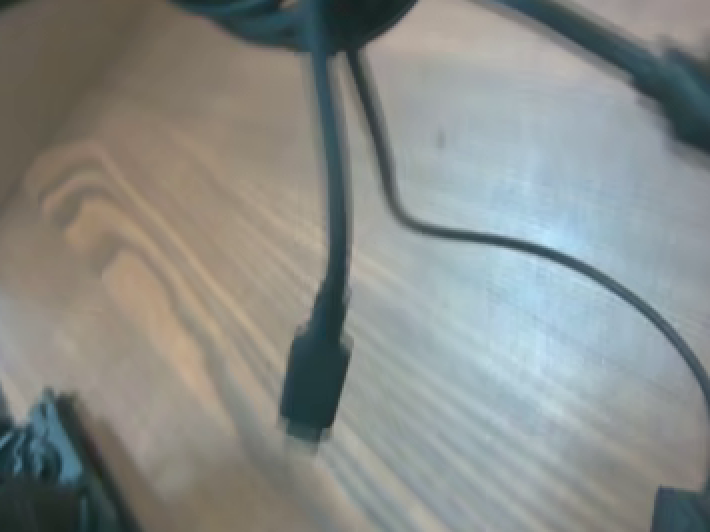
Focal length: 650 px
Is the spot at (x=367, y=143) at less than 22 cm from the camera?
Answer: no
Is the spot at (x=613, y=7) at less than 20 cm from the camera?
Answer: no
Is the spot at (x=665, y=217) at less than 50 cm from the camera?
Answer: yes
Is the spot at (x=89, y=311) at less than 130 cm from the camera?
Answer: yes
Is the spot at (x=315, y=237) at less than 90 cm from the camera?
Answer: yes
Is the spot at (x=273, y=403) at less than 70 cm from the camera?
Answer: yes
